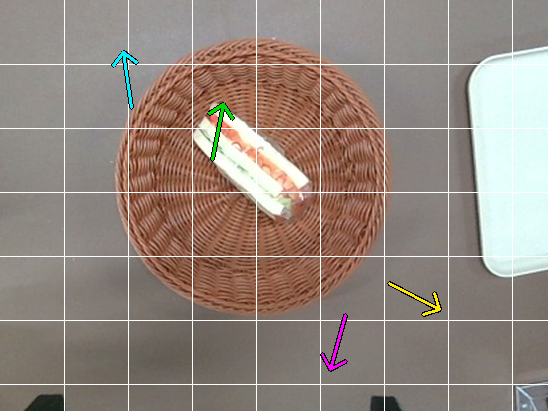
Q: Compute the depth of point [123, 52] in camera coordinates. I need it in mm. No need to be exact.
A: 574 millimeters
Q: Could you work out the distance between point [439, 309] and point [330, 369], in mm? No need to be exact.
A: 158 millimeters
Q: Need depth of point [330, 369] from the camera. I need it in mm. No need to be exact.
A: 649 millimeters
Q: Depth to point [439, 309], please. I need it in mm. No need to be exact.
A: 650 millimeters
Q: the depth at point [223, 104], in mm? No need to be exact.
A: 579 millimeters
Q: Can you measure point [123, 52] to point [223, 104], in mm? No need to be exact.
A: 123 millimeters
